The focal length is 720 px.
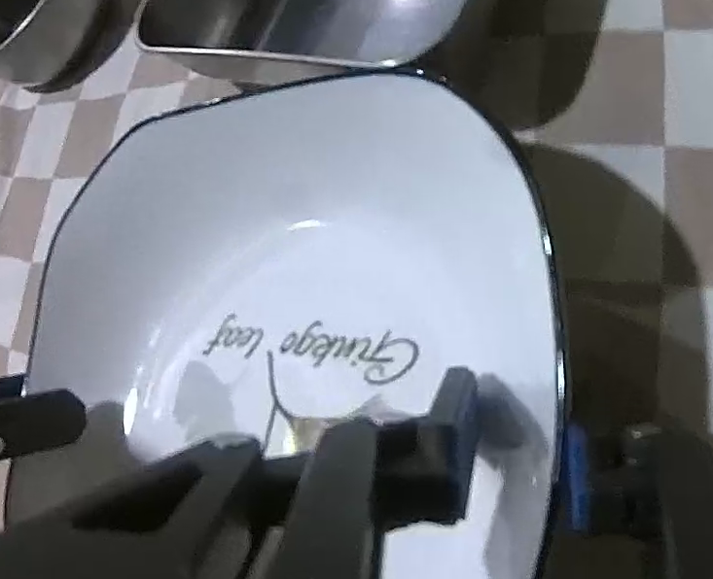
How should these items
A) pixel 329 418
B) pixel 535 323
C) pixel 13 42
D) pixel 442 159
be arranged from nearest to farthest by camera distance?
pixel 535 323 → pixel 442 159 → pixel 329 418 → pixel 13 42

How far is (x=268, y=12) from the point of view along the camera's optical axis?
0.270 m

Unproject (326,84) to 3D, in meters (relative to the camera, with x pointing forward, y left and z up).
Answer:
(0.178, 0.009, 0.051)

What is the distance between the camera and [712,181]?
0.558 ft

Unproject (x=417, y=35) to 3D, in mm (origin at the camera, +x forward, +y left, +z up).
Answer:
(233, -19, 85)

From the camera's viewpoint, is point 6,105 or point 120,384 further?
point 6,105

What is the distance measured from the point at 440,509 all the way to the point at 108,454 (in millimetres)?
164

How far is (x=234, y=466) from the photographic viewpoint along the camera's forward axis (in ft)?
0.290

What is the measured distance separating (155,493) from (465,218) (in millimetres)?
100

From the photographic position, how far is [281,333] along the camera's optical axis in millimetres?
203

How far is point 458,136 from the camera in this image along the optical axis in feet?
0.508

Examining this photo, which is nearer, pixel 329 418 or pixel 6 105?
pixel 329 418

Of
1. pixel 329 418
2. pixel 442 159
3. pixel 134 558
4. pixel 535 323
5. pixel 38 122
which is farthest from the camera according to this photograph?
pixel 38 122

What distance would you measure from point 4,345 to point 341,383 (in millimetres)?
193

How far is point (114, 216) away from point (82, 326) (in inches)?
1.51

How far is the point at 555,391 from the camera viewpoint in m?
0.123

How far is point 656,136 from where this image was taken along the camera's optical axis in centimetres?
18.1

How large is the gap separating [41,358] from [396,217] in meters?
0.134

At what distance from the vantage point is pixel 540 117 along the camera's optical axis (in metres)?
0.200

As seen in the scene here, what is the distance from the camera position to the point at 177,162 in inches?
8.63

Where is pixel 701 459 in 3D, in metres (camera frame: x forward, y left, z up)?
(0.081, -0.042, -0.022)

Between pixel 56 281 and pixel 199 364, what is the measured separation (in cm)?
5.9

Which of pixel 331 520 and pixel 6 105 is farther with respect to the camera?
pixel 6 105
